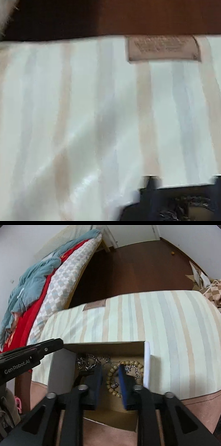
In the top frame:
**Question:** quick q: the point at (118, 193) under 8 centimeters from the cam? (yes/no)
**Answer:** no

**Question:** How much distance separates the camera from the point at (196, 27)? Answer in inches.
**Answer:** approximately 31.8 inches

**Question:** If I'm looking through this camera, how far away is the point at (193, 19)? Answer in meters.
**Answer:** approximately 0.823 meters

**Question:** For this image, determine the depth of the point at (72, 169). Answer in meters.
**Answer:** approximately 0.219 meters

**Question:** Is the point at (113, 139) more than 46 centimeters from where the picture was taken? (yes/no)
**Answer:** no

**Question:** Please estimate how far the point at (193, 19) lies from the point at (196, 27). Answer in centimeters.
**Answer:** approximately 3.7 centimeters

